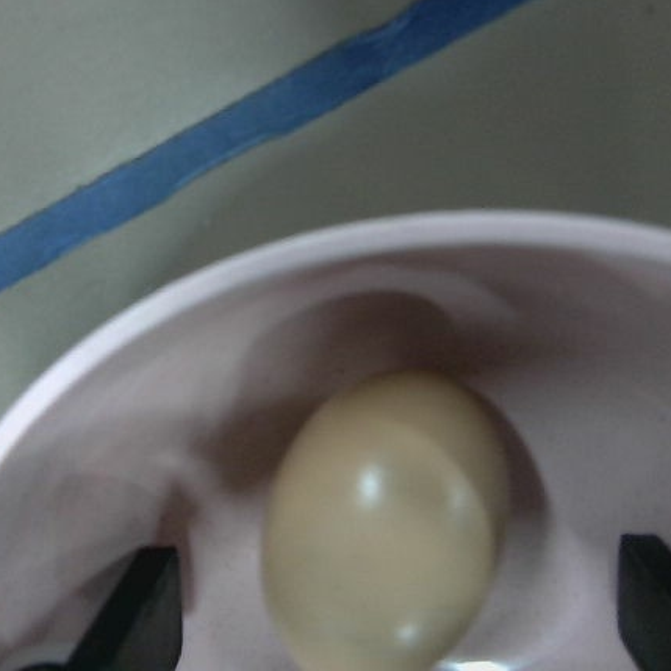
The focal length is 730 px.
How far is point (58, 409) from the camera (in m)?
0.14
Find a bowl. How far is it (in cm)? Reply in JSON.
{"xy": [649, 362], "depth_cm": 14.4}
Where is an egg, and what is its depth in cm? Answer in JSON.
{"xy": [388, 513], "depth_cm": 12.5}
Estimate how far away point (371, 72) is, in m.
0.14
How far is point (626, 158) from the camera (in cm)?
14.4
